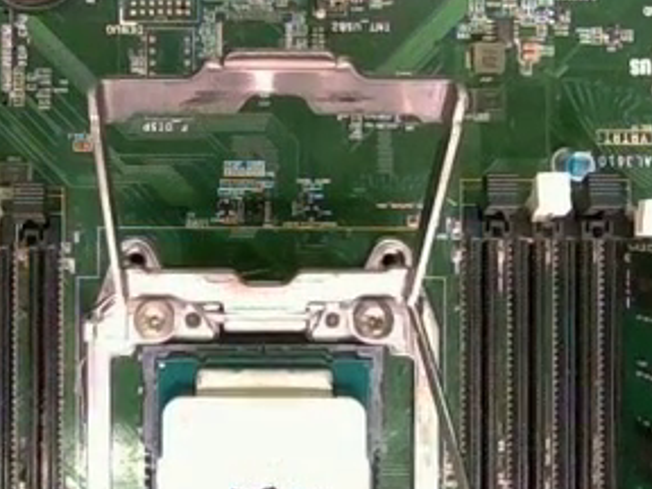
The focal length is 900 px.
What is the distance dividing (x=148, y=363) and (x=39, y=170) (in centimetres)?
4.8

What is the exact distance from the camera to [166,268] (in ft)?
0.626

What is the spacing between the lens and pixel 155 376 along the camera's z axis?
0.190 m

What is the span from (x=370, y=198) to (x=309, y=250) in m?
0.018

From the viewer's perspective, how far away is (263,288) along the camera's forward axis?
187 millimetres

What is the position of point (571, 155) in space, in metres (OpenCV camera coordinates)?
(0.052, -0.019, 0.197)

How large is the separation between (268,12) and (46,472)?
111 millimetres

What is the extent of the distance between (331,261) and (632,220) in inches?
2.49

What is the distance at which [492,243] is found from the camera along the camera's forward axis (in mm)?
197

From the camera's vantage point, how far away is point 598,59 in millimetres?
202

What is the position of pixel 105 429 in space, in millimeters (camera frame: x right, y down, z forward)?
(-48, 40, 192)

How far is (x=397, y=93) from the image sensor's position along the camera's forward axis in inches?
5.73

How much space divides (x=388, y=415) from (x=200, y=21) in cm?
9.5

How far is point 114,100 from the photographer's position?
0.144 metres

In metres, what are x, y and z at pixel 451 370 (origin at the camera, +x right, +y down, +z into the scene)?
(0.027, 0.027, 0.200)

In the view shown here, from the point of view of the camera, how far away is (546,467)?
20.2 centimetres

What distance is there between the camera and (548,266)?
0.198m

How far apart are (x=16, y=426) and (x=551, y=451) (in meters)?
0.115
